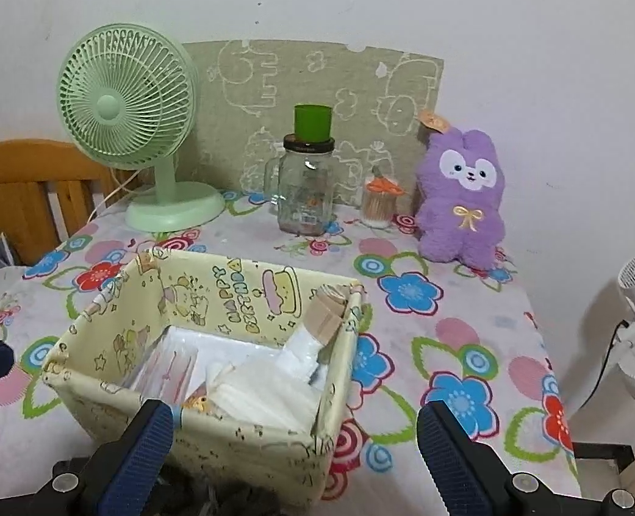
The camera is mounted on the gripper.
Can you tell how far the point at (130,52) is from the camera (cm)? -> 37.1 centimetres.
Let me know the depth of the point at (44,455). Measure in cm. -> 22.0 centimetres.
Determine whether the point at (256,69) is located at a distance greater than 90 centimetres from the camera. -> No.
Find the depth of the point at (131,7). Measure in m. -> 0.523 metres.
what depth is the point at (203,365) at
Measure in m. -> 0.318 metres.
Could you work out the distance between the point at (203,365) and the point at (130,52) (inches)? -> 15.0 inches.
